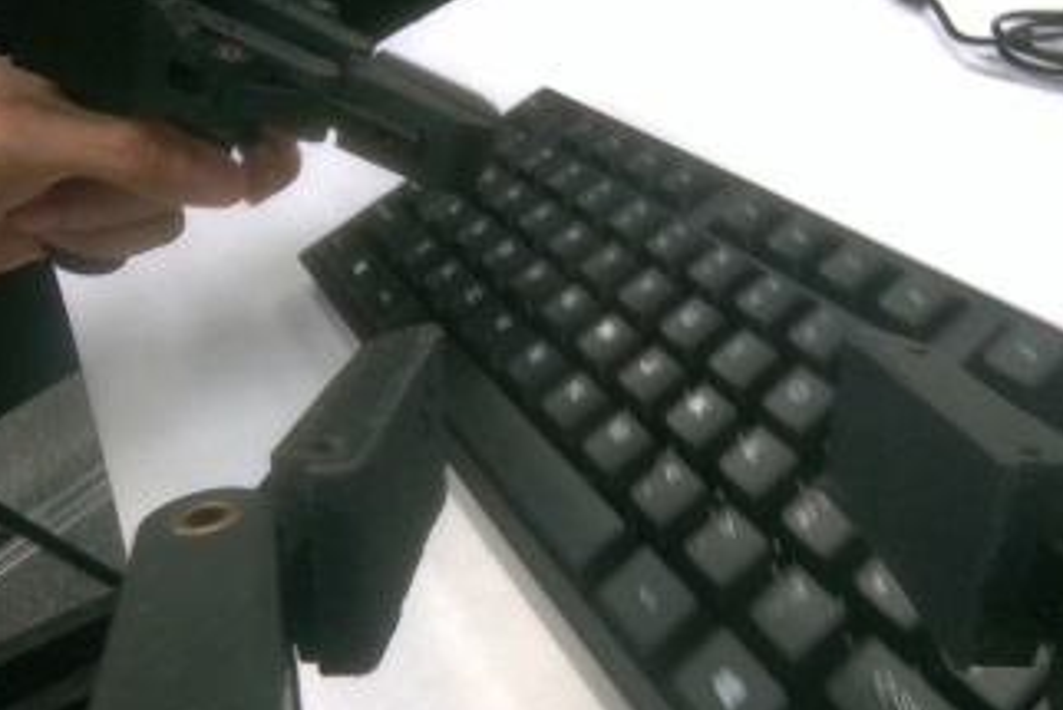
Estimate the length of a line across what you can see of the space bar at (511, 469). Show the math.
Actual size ≈ 1.7 cm
Endpoints: (495, 485), (543, 440)
Size in the image = √((543 - 495)² + (485 - 440)²) = 66 px
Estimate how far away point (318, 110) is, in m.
0.188
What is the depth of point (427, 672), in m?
0.172
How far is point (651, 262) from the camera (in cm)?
22.0
